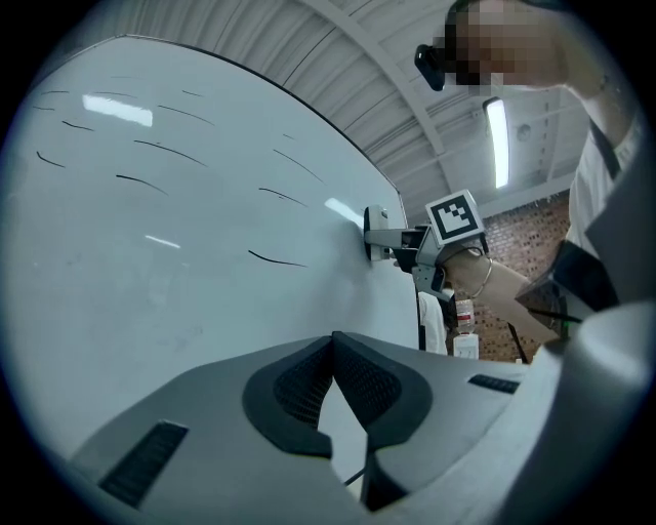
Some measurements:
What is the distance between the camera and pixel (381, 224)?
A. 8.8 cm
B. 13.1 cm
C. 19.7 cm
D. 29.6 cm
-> D.
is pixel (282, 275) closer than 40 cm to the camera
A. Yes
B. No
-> A.
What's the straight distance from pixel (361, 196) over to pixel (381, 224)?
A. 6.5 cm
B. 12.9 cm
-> B.
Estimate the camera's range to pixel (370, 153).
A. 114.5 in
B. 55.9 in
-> B.
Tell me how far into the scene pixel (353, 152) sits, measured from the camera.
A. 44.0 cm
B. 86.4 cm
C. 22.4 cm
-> A.
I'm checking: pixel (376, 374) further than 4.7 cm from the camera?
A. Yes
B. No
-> A.
